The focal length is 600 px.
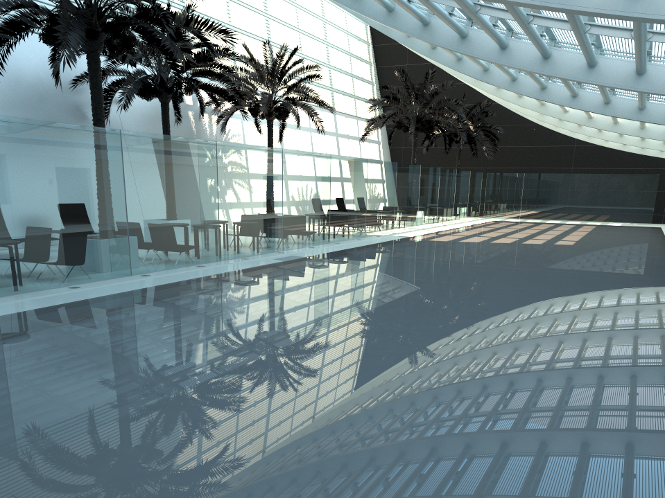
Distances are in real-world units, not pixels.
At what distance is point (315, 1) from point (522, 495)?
3491 cm

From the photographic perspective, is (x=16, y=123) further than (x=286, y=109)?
No

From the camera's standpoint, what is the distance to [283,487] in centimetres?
349

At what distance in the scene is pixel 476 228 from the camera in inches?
1122

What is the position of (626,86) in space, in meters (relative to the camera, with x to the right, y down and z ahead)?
(6.04, -3.26, 13.29)

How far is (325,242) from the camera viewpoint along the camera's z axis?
19.1m

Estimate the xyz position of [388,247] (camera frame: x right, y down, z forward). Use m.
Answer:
(1.72, -0.02, 18.83)

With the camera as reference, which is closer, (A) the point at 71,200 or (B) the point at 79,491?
(B) the point at 79,491

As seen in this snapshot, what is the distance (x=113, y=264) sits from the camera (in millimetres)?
11338

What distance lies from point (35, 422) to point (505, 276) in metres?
10.4

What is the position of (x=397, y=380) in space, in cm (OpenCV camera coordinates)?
(63, 125, 566)

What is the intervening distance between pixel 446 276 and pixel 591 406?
7.76m

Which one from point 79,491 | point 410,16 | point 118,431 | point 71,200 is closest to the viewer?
point 79,491

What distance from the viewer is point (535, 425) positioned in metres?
4.58

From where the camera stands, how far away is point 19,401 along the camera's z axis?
490cm

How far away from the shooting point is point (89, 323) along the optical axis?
7815 millimetres

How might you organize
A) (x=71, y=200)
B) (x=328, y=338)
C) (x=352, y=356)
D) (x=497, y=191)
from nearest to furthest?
1. (x=352, y=356)
2. (x=328, y=338)
3. (x=71, y=200)
4. (x=497, y=191)

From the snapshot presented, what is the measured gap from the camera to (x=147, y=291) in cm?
1034

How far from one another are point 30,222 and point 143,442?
22.5 ft

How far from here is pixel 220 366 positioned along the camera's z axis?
6031mm

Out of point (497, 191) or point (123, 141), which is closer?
point (123, 141)

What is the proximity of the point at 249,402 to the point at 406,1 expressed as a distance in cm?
1089

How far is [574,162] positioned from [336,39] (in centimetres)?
1542
